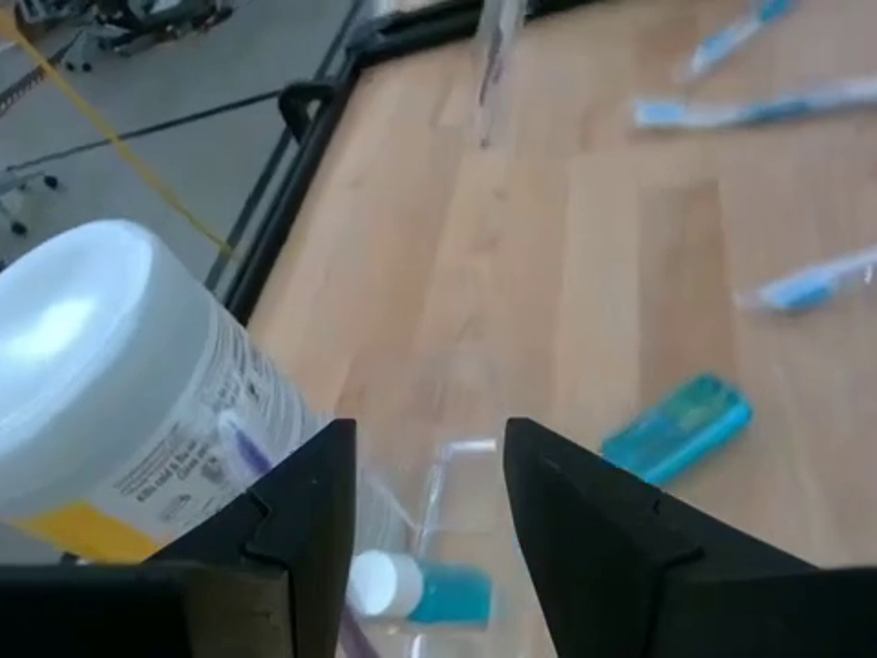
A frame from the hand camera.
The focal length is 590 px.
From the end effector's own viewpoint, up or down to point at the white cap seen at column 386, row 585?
down
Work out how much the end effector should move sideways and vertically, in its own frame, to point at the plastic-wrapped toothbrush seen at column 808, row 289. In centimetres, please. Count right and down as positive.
21.7, 2.7
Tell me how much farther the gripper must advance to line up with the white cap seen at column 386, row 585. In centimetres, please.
7.5
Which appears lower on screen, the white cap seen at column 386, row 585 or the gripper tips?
the white cap seen at column 386, row 585
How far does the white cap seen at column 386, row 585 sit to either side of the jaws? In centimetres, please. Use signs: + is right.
-0.5
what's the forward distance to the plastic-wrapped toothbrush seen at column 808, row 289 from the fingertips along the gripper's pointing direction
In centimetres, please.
20.0
